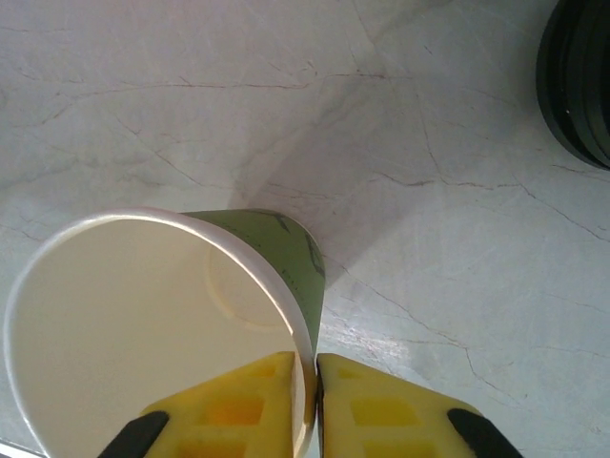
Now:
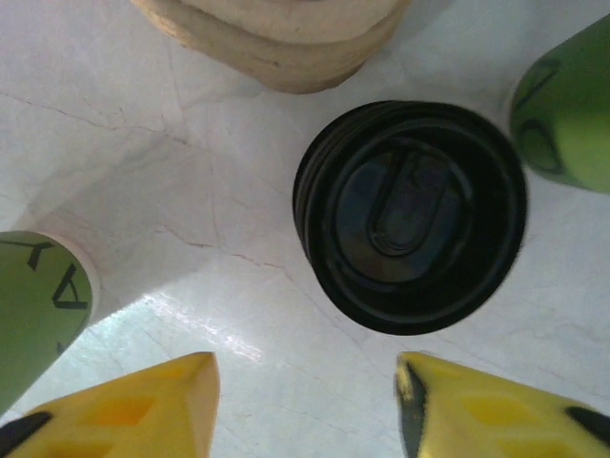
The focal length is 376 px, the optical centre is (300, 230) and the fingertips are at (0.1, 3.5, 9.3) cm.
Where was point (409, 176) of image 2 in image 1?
out of view
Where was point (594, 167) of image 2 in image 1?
out of view
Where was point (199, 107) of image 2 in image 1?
[391, 33]
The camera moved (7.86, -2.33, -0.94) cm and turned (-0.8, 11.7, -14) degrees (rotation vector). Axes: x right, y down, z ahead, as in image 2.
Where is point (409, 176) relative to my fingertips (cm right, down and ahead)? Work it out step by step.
Match in image 1: out of view, so can't triangulate
Estimated depth ≈ 15.4 cm
Right of the camera = (x − centre x) × depth / focal length = (409 − 300) × 15.4 / 376 = 4.5 cm
Down from the camera = (y − centre y) × depth / focal length = (176 − 230) × 15.4 / 376 = -2.2 cm
From the fingertips = (right, down, depth) − fingertips = (4.5, -2.2, 15.4) − (0.1, 3.5, 9.3) = (4.4, -5.7, 6.1) cm
Would closing now pinch that exact spot? no
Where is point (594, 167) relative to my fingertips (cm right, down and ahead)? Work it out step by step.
Match in image 1: out of view, so can't triangulate
Estimated depth ≈ 13.2 cm
Right of the camera ≈ 10.5 cm
Down from the camera ≈ -2.2 cm
From the fingertips = (right, down, depth) − fingertips = (10.5, -2.2, 13.2) − (0.1, 3.5, 9.3) = (10.4, -5.7, 3.9) cm
Would closing now pinch that exact spot? no
